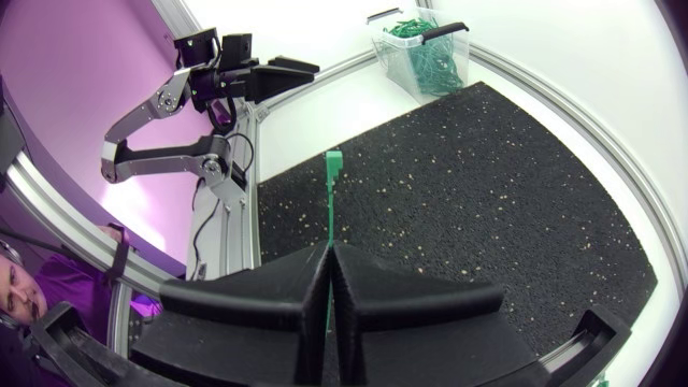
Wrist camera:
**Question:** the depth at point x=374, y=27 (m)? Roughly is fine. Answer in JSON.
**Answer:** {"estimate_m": 0.59}

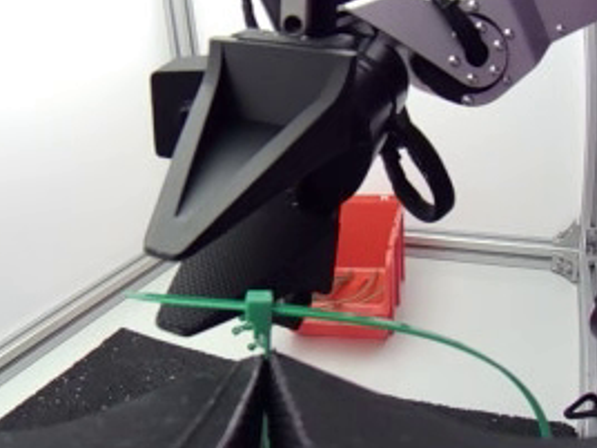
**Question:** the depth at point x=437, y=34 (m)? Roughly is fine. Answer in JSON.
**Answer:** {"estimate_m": 0.24}

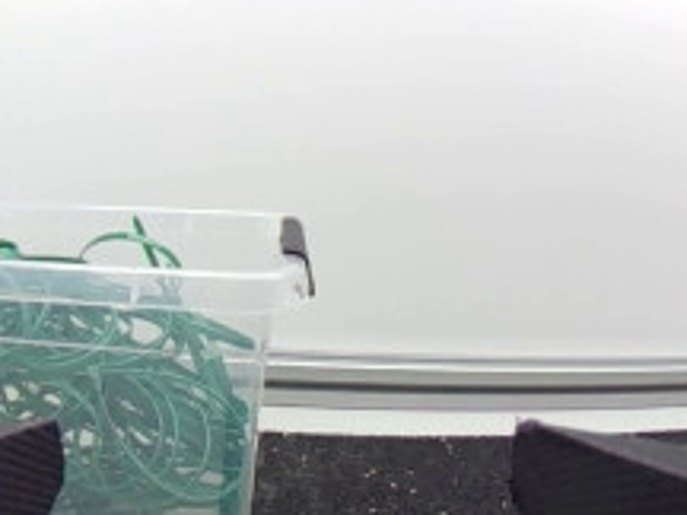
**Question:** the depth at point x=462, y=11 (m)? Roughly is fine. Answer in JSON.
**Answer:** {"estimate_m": 0.59}

